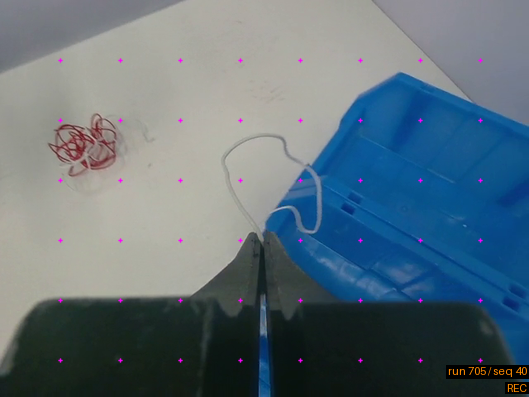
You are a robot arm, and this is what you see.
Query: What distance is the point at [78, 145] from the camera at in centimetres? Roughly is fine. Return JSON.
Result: {"answer_cm": 45}
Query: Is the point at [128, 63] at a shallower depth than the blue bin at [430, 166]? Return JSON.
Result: {"answer": false}
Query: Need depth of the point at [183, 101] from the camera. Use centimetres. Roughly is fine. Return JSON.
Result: {"answer_cm": 47}
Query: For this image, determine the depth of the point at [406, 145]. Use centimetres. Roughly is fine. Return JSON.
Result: {"answer_cm": 38}
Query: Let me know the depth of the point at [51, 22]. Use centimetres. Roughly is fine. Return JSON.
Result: {"answer_cm": 56}
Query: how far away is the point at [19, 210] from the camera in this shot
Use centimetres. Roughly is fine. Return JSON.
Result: {"answer_cm": 42}
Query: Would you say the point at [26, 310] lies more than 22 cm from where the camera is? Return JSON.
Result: {"answer": true}
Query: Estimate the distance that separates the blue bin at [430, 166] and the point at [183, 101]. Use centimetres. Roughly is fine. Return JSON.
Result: {"answer_cm": 35}
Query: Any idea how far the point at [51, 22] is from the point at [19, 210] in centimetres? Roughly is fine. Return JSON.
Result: {"answer_cm": 36}
